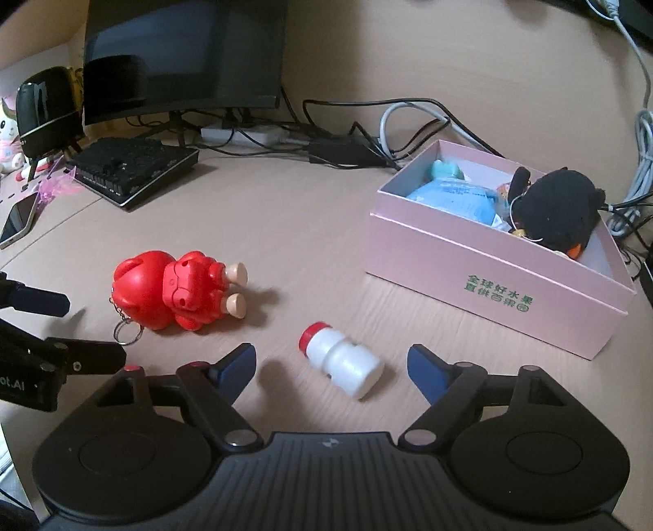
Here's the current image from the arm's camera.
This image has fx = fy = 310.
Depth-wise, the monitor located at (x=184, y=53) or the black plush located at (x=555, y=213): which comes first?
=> black plush
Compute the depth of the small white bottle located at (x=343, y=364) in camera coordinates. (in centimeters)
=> 14.1
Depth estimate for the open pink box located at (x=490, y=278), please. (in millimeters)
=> 173
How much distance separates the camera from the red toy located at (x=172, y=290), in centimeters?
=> 15.2
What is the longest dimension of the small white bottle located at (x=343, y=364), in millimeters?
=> 45
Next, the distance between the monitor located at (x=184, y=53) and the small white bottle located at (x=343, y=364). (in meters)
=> 0.488
